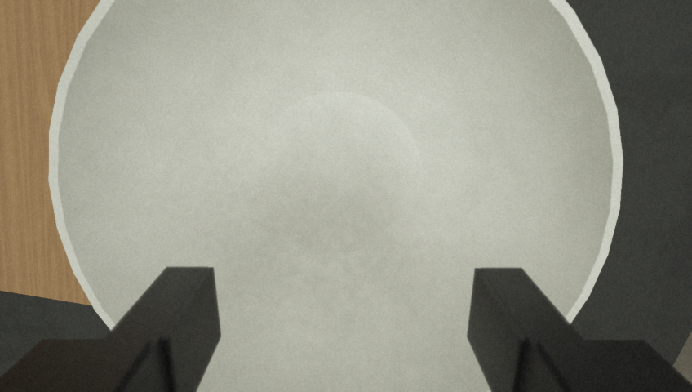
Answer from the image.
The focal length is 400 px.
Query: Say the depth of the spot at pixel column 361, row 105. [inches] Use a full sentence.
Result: The spot at pixel column 361, row 105 appears at a camera distance of 7.0 in.
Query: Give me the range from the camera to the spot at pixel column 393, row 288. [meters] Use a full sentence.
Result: The estimated depth of the spot at pixel column 393, row 288 from the camera is 0.194 m.
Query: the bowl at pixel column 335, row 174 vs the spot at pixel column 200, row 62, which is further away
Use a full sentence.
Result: Comparing the bowl at pixel column 335, row 174 with the spot at pixel column 200, row 62, the object at greater depth is the bowl at pixel column 335, row 174.
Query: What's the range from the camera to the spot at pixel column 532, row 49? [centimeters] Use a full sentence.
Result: The range from the camera to the spot at pixel column 532, row 49 is 13.2 cm.
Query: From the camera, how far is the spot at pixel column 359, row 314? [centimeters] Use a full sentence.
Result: Seen from the camera, the spot at pixel column 359, row 314 lies at a depth of 19.3 cm.
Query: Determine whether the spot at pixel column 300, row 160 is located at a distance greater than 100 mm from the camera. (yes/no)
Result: Yes
